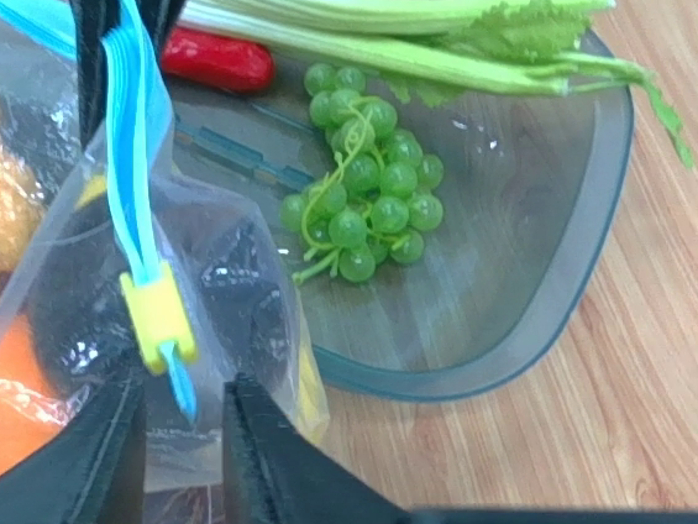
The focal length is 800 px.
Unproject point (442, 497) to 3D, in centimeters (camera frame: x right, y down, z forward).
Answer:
(4.2, 11.0, 38.3)

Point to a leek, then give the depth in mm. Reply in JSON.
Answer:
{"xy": [384, 19], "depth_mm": 438}

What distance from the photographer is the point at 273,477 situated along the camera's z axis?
0.311ft

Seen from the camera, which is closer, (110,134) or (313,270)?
(110,134)

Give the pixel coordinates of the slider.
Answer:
[159, 318]

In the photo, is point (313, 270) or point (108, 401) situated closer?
point (108, 401)

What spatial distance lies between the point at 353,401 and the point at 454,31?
19.7 cm

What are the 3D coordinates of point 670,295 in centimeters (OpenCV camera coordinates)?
(16.8, 1.9, 47.0)

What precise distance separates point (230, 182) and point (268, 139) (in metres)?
0.043

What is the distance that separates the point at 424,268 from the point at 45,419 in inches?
11.70

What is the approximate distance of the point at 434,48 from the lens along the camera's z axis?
448mm

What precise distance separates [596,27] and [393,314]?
26.7cm

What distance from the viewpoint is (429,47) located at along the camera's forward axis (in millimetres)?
448

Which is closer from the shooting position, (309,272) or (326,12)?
(309,272)

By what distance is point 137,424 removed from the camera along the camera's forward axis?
0.125 meters

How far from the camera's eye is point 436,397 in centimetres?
32.4

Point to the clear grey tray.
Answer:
(515, 361)

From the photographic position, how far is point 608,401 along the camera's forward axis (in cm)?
42.9

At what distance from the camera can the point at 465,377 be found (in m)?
0.329

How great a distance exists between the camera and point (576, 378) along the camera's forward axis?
16.98 inches
